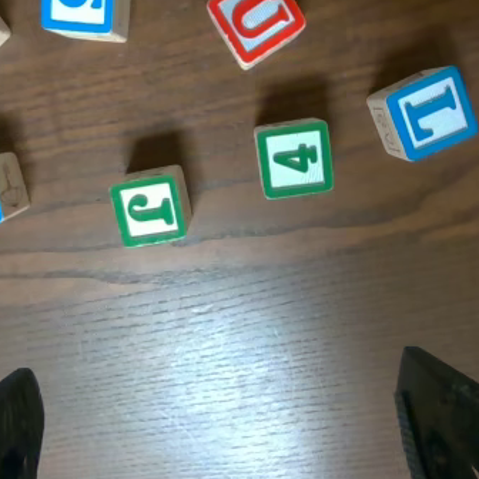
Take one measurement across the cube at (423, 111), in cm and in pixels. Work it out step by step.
Actual size ≈ 3.2 cm
Edge pixels: (409, 78), (440, 150)
Size in the image = √((440 − 409)² + (150 − 78)²) = 78 px
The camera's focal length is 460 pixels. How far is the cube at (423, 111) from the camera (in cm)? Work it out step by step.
Distance = focal length × actual size / size in the image = 460 × 3.2 / 78 = 18.9 cm
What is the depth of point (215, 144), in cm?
22.7
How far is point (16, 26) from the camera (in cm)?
21.8
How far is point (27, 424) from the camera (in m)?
0.089
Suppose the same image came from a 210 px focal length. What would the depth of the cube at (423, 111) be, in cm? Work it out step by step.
Distance = focal length × actual size / size in the image = 210 × 3.2 / 78 = 8.6 cm
